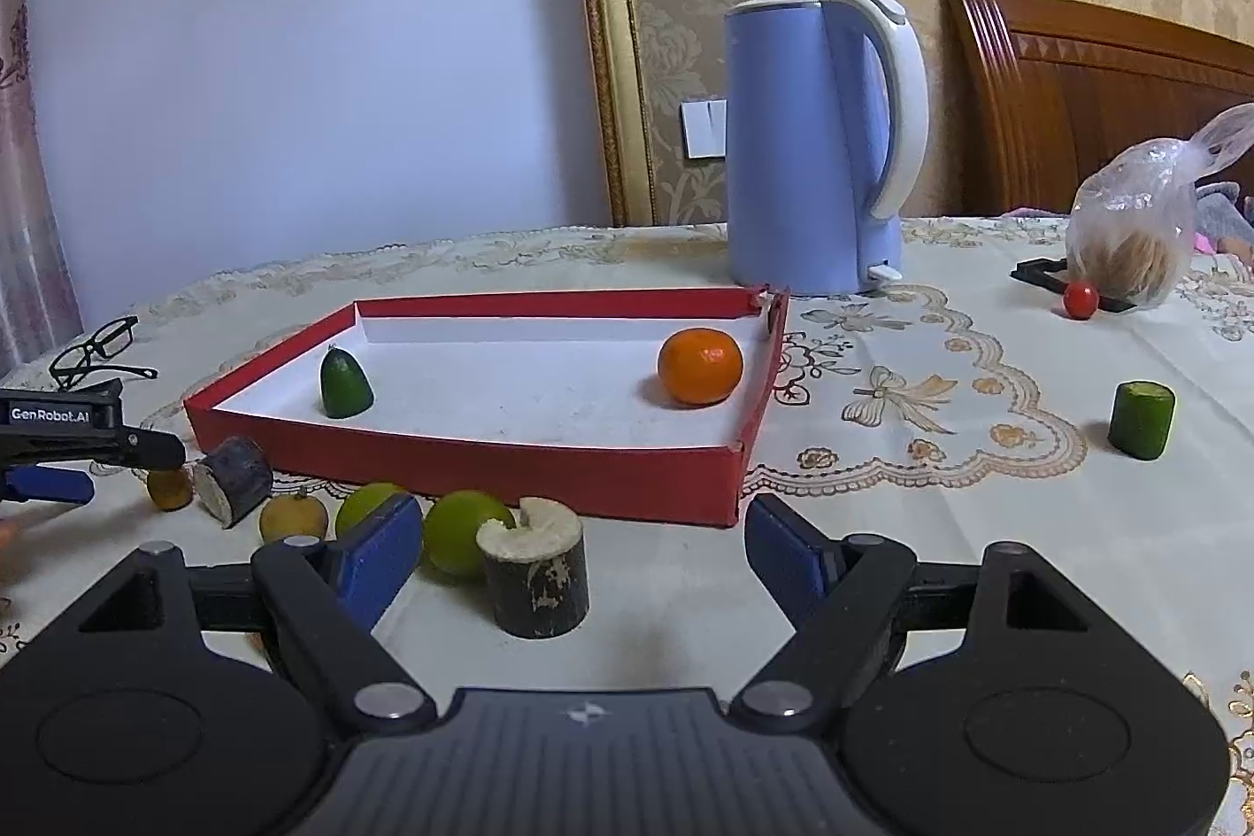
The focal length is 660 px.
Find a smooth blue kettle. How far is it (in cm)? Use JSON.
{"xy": [825, 142], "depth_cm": 44.4}
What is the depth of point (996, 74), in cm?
88.6
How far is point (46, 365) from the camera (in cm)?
60.5
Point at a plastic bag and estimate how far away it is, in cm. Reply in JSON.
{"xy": [1130, 234], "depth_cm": 34.0}
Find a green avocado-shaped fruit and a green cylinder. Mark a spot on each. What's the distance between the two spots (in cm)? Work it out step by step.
Green avocado-shaped fruit: at (349, 393), depth ~ 37.1 cm
Green cylinder: at (1145, 406), depth ~ 21.5 cm
Gap in the image plane ~ 38.7 cm
Depth gap = 37.1 - 21.5 = 15.6 cm
Straight-line distance = sqrt(gap in the image plane**2 + depth gap**2) = sqrt(38.7**2 + 15.6**2) = 41.7 cm
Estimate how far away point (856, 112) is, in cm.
43.3
